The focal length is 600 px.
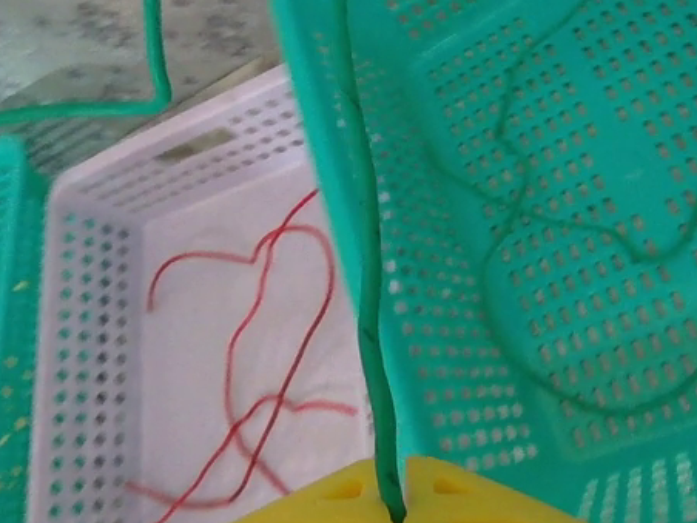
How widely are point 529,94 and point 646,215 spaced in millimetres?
102

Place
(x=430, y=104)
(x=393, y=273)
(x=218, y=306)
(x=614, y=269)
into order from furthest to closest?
1. (x=218, y=306)
2. (x=430, y=104)
3. (x=614, y=269)
4. (x=393, y=273)

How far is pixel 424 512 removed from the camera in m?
0.073

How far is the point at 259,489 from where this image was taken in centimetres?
39.7

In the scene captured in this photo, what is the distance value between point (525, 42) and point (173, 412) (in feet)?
1.160

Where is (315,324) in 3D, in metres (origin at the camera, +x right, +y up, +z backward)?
(-0.021, -0.042, -0.400)

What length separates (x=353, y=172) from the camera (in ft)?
0.973

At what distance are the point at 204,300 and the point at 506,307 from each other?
9.28 inches

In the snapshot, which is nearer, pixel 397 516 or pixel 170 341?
pixel 397 516

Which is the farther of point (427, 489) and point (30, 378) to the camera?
point (30, 378)

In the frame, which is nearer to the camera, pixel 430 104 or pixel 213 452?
pixel 430 104

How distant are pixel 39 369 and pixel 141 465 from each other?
103 mm

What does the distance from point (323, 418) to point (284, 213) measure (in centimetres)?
14.8

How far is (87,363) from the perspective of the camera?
0.447m

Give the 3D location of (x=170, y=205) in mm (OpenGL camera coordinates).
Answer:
(-142, 44, -492)

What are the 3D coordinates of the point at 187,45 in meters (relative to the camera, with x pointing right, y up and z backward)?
(-0.125, 0.168, -0.478)

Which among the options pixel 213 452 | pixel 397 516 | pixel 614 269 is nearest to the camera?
pixel 397 516

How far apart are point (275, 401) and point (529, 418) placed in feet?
0.573

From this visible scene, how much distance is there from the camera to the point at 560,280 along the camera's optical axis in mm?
320

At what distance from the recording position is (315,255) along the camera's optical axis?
16.31 inches

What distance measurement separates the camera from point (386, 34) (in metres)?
0.382

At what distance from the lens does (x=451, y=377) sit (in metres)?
0.273

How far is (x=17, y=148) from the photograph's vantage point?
45.5 cm
